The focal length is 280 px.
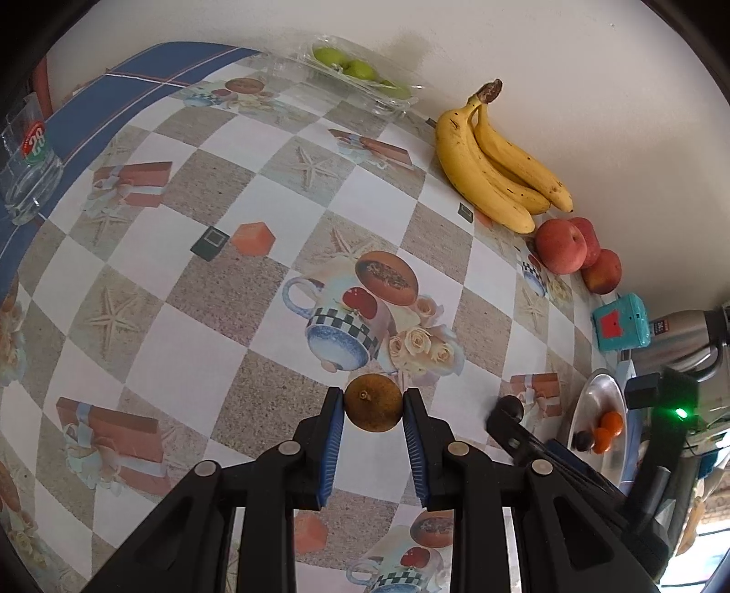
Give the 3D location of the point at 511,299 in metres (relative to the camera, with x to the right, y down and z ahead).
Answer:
(0.144, -0.022, 0.260)

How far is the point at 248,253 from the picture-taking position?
0.177 meters

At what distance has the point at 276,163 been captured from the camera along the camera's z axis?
0.658ft

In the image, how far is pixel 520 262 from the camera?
28.6 centimetres

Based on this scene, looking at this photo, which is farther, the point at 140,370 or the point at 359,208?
the point at 359,208

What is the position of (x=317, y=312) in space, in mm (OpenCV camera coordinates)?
(-35, -6, 185)

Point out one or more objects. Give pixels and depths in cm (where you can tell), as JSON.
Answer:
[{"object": "steel thermos", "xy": [694, 338]}, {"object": "bowl", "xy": [589, 402], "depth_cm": 28.4}, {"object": "glass", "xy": [30, 164]}, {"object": "loose plum", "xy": [511, 405], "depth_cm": 20.6}, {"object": "small round brown fruit", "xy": [373, 409], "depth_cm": 10.9}]

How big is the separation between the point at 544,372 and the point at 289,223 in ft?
0.937

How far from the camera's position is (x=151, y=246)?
0.149 meters

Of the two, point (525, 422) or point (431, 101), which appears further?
point (431, 101)

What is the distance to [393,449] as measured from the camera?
178mm

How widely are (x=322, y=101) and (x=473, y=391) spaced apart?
35.0cm

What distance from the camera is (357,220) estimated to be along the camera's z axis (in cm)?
21.6

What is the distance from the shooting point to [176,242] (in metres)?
0.157

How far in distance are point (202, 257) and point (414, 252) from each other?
0.165 meters

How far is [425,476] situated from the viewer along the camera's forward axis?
0.070 meters

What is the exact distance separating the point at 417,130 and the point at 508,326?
0.268 meters

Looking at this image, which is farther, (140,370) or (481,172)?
(481,172)
